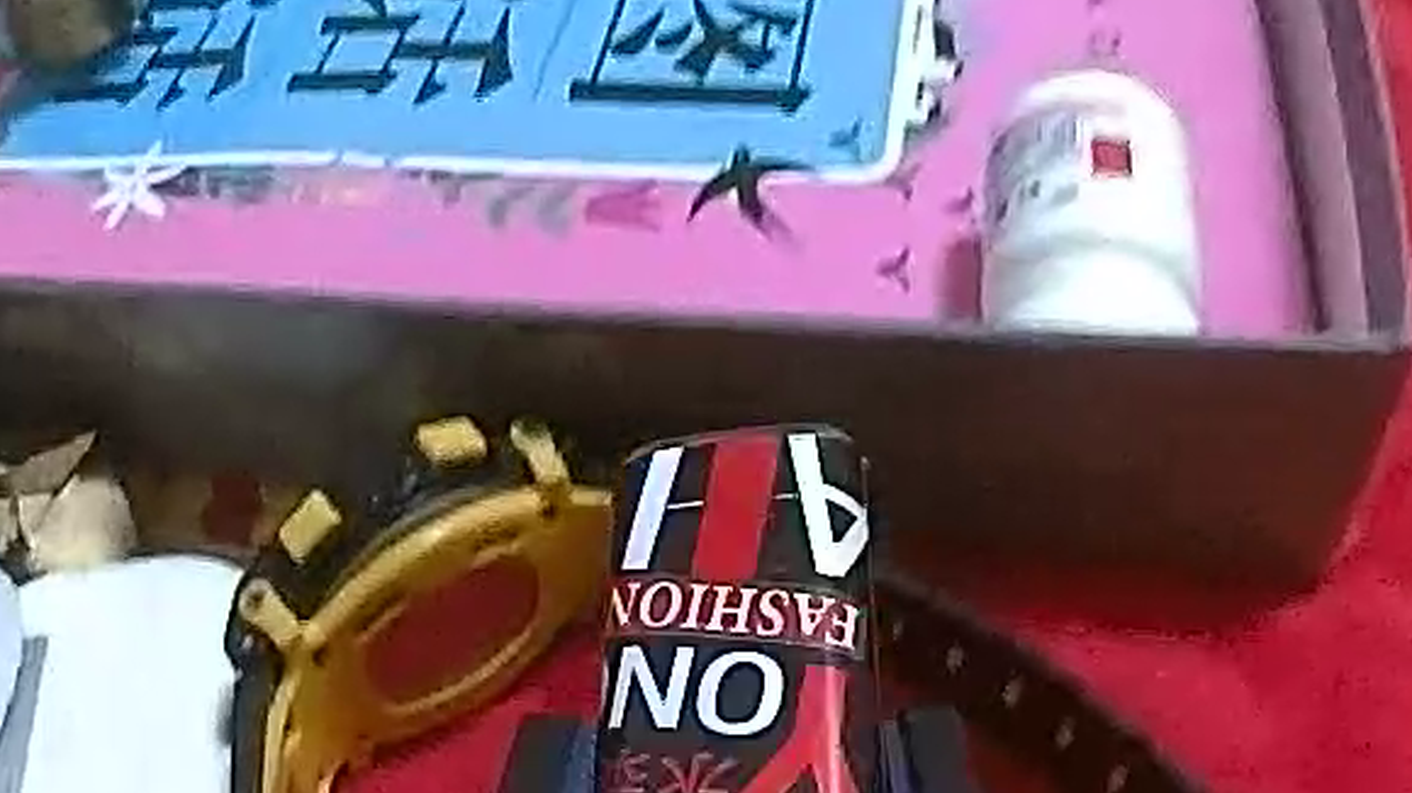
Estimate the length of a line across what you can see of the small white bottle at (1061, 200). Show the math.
Actual size ≈ 2.5 cm
Edge pixels: (984, 200), (1194, 200)
Size in pixels = 1194 − 984 = 210 px
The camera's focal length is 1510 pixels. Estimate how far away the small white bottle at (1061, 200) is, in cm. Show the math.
Depth = focal length × actual size ÷ size in pixels = 1510 × 2.5 ÷ 210 = 18.0 cm
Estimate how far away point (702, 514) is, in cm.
12.5
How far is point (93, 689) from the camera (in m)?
0.163
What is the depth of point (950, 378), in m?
0.157
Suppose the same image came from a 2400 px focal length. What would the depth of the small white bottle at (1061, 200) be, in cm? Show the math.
Depth = focal length × actual size ÷ size in pixels = 2400 × 2.5 ÷ 210 = 28.6 cm
